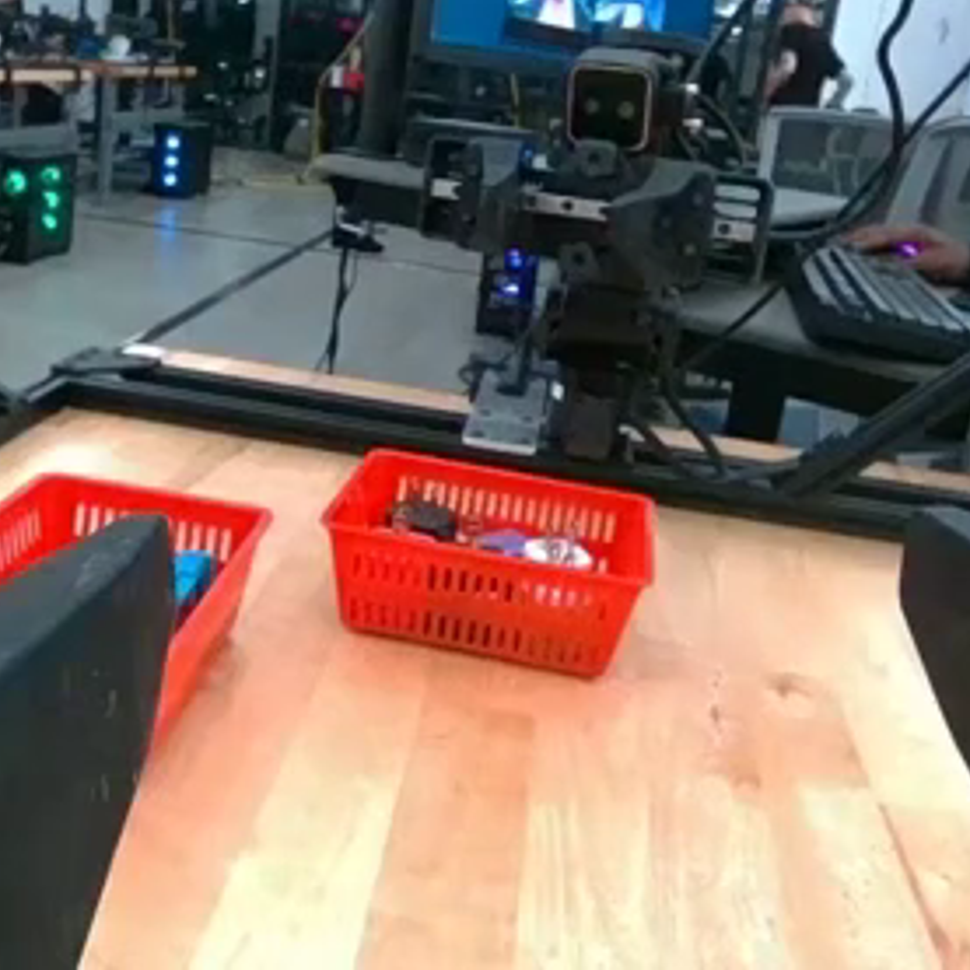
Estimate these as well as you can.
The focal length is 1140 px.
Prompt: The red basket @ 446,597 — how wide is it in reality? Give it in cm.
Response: 14.2cm

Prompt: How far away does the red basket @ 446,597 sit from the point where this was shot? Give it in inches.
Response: 20.6in

